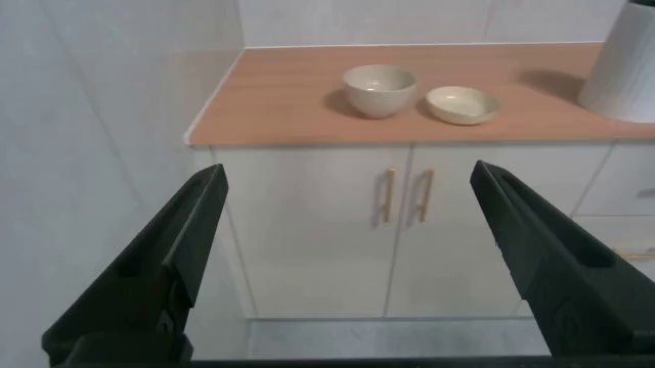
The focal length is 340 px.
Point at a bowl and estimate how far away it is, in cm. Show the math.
Location: (372, 98)
Edges: (346, 91), (413, 91)
Size in the image = 413 - 346 = 67 px
Real size ≈ 12.1 cm
Distance = focal length × real size / size in the image = 340 × 12.1 / 67 = 61.4 cm
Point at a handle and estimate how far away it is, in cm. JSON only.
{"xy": [431, 170], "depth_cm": 66.0}
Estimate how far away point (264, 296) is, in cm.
96.0
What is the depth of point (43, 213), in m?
0.30
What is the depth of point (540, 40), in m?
1.05
